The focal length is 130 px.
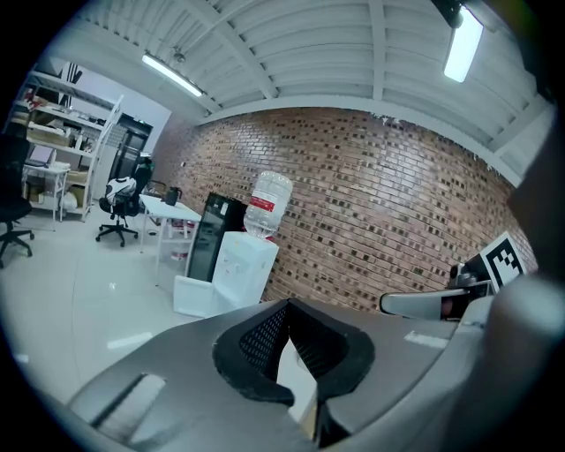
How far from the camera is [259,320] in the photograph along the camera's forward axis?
7.4cm

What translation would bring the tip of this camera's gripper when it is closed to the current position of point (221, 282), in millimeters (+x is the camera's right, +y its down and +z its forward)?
(-438, 318, 705)

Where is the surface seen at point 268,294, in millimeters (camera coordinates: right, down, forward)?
(-160, 680, 1260)

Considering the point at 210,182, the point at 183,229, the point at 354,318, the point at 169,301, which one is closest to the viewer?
the point at 354,318

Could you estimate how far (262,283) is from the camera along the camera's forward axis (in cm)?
91.9

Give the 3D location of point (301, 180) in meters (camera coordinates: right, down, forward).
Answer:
(0.159, -0.445, 1.212)

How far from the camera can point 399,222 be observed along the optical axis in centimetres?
86.0

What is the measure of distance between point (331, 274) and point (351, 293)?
235mm

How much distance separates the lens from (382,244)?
2.977 ft

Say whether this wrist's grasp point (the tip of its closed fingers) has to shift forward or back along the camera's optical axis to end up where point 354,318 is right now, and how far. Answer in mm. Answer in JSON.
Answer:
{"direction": "back", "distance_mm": 39}

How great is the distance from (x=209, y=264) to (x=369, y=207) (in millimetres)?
1445

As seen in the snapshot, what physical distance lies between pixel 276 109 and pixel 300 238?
1.708 m

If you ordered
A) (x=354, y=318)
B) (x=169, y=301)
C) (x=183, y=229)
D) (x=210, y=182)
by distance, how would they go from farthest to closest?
(x=210, y=182)
(x=183, y=229)
(x=169, y=301)
(x=354, y=318)

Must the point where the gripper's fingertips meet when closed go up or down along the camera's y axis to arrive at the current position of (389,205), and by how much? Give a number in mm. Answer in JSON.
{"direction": "up", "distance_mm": 232}

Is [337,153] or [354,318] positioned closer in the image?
[354,318]

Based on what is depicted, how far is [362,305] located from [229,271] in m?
1.069

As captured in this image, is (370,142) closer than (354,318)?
No

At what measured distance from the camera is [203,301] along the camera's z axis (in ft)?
2.782

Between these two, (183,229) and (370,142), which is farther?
(183,229)

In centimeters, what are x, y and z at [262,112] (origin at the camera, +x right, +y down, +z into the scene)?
(-30.8, -161.2, 150.8)

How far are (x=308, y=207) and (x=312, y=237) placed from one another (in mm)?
277

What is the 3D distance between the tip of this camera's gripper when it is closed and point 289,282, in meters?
1.176

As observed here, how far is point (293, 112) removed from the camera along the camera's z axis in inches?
51.37

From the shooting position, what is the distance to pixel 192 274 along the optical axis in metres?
1.186

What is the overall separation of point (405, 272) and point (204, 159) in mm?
3025

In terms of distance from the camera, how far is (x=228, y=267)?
78.8cm

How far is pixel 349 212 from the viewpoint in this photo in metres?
1.027
